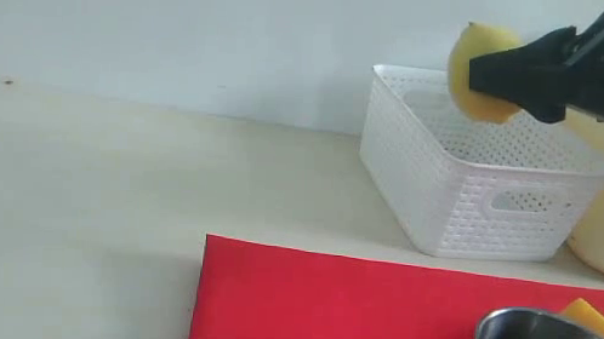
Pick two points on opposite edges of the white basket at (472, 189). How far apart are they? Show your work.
True size ≈ 21.1 cm
Edges: (364, 130), (572, 225)
Size in the image = √((572 − 364)² + (225 − 130)²) = 229 px
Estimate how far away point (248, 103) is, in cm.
65.8
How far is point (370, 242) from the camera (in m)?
0.50
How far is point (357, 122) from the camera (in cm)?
66.7
